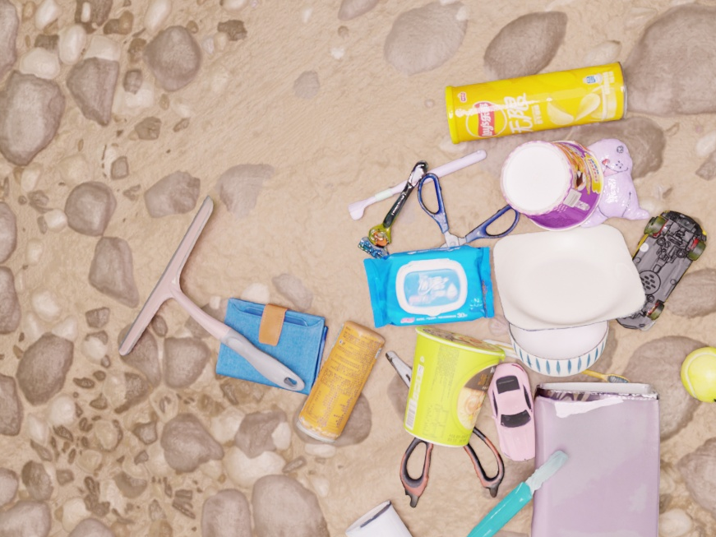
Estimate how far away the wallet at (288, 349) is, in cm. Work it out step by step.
Edge pixels: (220, 346), (320, 367)
True span ≈ 13.1 cm
Span in the image = √((320 - 220)² + (367 - 346)²) = 102 px
Focal length ≈ 750 px
Depth = focal length · true span / span in the image = 750 · 13.1 / 102 = 96.3 cm
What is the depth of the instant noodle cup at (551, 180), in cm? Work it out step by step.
Edge pixels: (500, 185), (603, 185)
True span ≈ 12.1 cm
Span in the image = 603 - 500 = 103 px
Depth = focal length · true span / span in the image = 750 · 12.1 / 103 = 88.1 cm
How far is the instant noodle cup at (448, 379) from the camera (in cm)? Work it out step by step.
Edge pixels: (462, 335), (433, 444)
True span ≈ 13.4 cm
Span in the image = √((462 - 433)² + (444 - 335)²) = 113 px
Depth = focal length · true span / span in the image = 750 · 13.4 / 113 = 88.9 cm
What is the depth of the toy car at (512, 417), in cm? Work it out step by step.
Edge pixels: (505, 362), (518, 461)
True span ≈ 12.3 cm
Span in the image = √((518 - 505)² + (461 - 362)²) = 100 px
Depth = focal length · true span / span in the image = 750 · 12.3 / 100 = 92.2 cm
